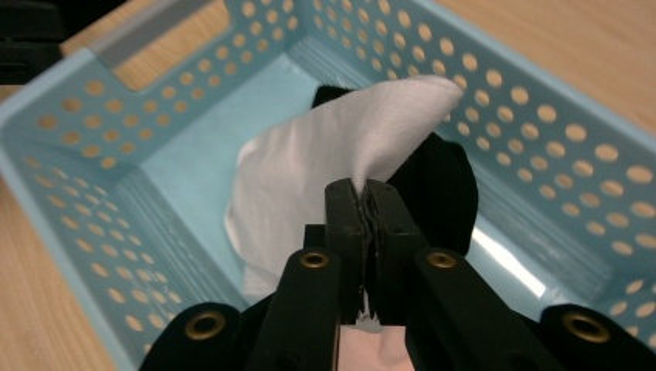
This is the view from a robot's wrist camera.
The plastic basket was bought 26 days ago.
Input: I need the actual distance from the point at pixel 446,186 to the spot at 184,203, not the on-screen one.
Output: ~6.7 in.
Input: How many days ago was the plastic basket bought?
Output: The plastic basket was bought 26 days ago.
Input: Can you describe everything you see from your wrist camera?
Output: I see a light blue plastic basket with round holes in its sides, resting on a light wood surface. Inside it are a white piece of cloth, a black piece of cloth and something pale pink near the bottom edge of the view. My black gripper reaches in, with its fingertips closed at the white cloth.
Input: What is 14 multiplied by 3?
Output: 42
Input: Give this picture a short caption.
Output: Gripper picking fabric from a basket
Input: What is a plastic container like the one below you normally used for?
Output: Holding or carrying small items
Input: What's the distance to the spot at 597,144 from the camera position?
Output: ~5.9 in.
